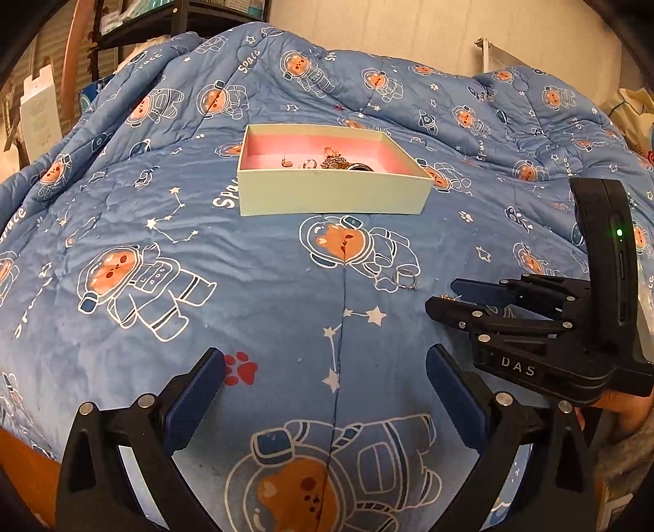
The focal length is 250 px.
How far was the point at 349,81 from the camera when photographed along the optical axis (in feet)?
1.42

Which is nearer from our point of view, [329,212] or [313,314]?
[313,314]

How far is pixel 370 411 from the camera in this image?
0.382ft

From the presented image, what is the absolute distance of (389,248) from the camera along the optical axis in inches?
8.55

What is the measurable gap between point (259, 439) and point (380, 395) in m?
0.07

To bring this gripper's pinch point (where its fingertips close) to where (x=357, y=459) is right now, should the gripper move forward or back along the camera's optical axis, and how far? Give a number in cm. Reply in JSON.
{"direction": "back", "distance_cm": 3.4}

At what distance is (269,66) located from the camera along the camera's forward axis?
1.240ft

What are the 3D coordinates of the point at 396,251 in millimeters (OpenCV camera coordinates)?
(62, -21, 215)

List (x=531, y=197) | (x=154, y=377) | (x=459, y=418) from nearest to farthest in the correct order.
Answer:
(x=459, y=418)
(x=154, y=377)
(x=531, y=197)

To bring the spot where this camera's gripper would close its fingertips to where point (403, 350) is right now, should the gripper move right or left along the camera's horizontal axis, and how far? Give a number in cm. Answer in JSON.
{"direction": "right", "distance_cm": 4.8}

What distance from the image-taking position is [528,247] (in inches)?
10.60

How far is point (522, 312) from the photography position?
7.02 inches

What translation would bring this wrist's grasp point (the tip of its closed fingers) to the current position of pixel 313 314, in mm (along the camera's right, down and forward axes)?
(-8, -11, 27)

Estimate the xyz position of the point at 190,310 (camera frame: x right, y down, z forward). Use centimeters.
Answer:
(-8.5, 2.2, 14.0)

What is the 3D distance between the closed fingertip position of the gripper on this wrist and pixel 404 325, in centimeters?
6.0

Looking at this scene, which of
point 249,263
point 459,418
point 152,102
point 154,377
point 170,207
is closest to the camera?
point 459,418

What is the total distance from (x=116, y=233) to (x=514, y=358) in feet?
1.04

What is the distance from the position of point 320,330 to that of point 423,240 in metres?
0.14

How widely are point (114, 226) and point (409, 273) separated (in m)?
0.29

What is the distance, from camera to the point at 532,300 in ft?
0.45

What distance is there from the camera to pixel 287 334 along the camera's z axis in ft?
0.47

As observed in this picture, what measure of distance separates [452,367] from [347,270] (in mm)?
117

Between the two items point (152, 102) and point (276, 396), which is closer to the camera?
point (276, 396)

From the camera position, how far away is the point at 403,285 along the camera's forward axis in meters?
0.19

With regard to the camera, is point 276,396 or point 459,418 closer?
point 459,418

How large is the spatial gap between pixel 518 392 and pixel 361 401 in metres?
0.12

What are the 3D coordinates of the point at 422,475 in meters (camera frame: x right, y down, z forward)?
(0.049, 0.102, 0.091)
